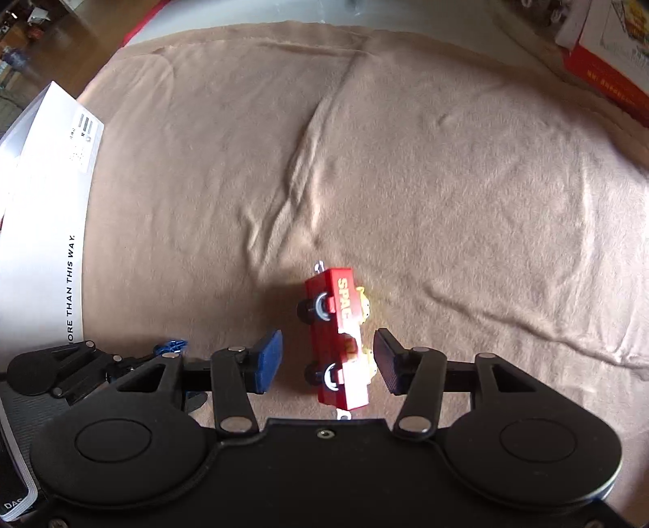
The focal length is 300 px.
| red toy train in frame | yes |
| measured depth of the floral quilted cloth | no floral quilted cloth in view |
| camera depth of point (247, 227) | 23.6 cm |
